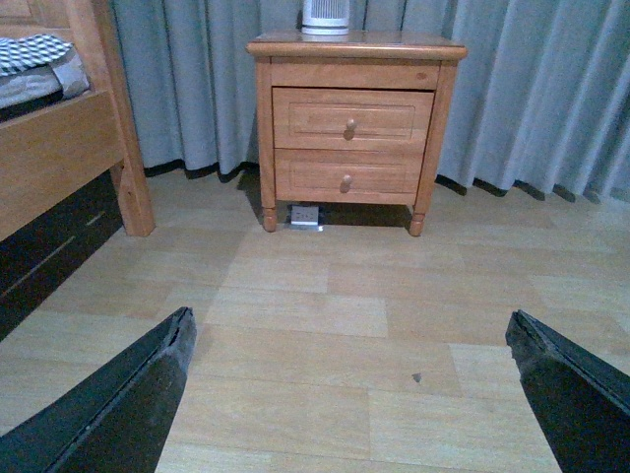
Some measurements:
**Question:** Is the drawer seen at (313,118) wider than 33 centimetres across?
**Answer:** No.

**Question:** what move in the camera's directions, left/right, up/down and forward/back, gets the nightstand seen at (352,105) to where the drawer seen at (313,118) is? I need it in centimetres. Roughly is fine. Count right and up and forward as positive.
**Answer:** -9, -2, 2

